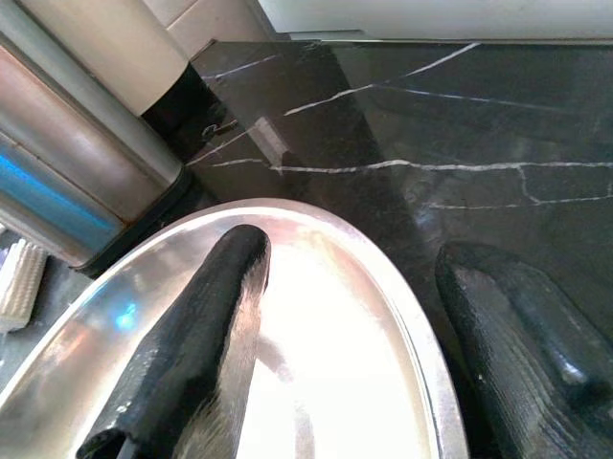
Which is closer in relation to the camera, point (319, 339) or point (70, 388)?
point (319, 339)

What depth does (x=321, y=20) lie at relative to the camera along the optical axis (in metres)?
0.40

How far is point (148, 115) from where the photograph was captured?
0.36m

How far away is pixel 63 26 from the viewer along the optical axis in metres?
0.24

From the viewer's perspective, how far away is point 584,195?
5.04 inches

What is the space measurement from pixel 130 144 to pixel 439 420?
255 mm

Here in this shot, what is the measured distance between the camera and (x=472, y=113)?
0.18 m

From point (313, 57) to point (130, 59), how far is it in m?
0.15

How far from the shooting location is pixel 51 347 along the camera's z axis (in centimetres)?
19.3

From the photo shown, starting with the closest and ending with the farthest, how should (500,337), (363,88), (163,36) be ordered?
(500,337)
(363,88)
(163,36)

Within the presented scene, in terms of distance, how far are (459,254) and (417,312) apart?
0.070 ft

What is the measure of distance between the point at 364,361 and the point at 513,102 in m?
0.14

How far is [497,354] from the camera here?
0.07m

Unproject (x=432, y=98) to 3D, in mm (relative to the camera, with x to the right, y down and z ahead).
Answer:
(69, -67, 201)

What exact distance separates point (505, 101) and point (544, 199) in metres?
0.06

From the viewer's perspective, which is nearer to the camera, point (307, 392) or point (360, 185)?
point (307, 392)

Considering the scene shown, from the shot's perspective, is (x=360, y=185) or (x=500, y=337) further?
(x=360, y=185)

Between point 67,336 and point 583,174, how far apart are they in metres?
0.24

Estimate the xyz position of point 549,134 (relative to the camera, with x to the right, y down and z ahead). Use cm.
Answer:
(9.9, -3.6, 15.1)

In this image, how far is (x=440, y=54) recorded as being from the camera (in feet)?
0.73

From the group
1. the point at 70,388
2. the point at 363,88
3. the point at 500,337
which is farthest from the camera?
the point at 363,88

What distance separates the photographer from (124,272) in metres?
0.20

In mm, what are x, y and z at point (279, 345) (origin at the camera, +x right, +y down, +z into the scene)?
(-9, 49, 151)
